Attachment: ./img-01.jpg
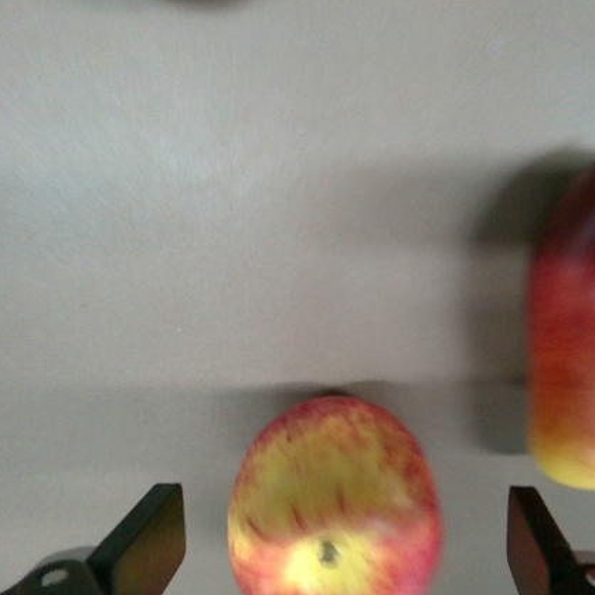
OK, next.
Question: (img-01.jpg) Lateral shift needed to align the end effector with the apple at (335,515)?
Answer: Left: 0.1 inches

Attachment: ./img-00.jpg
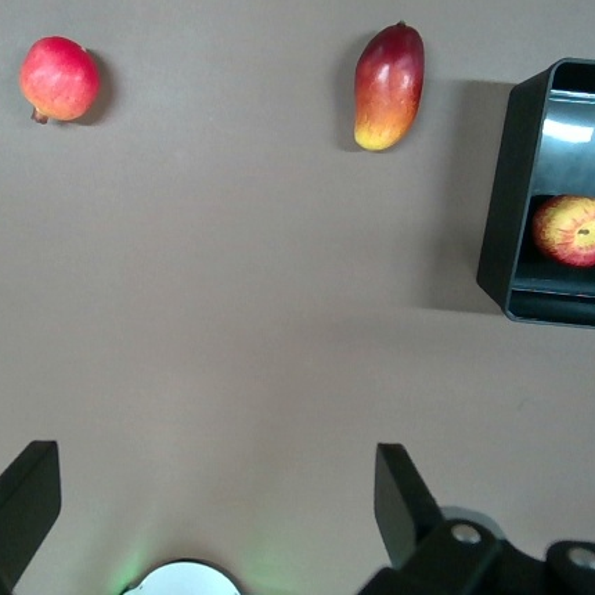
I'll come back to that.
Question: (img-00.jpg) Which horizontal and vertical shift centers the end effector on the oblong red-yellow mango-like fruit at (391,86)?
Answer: Right: 5.7 inches / up: 8.1 inches

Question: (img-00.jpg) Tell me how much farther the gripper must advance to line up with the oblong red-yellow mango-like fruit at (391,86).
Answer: About 14.6 inches

